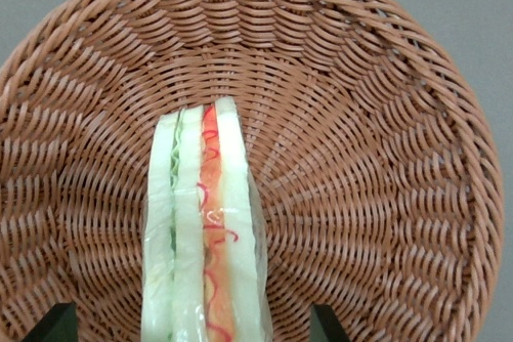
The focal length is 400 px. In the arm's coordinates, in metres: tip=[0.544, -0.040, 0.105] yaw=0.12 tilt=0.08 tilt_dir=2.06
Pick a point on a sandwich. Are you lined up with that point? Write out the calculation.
Sandwich: pixel (202, 240)
Going straight down, the gripper lands at: (196, 310)
Offset right in the image ~ 0.002 m
Offset up in the image ~ 0.028 m
Image right, in the arm's axes = (cos(yaw), sin(yaw)) = (cos(0.12), sin(0.12)) = (0.993, 0.120)
Image up, in the arm's axes = (-sin(yaw), cos(yaw)) = (-0.120, 0.993)
Move = offset right * image right + offset up * image up = 0.002 * (0.993, 0.120) + 0.028 * (-0.120, 0.993) = (-0.001, 0.028) m
Goal = tip + move = (0.544, -0.040) + (-0.001, 0.028) = (0.543, -0.012) m
Distance to move = sqrt((-0.001)**2 + 0.028**2) = 0.028 m
Lined up (within 0.02 m)? 0.028 >= 0.02, so no
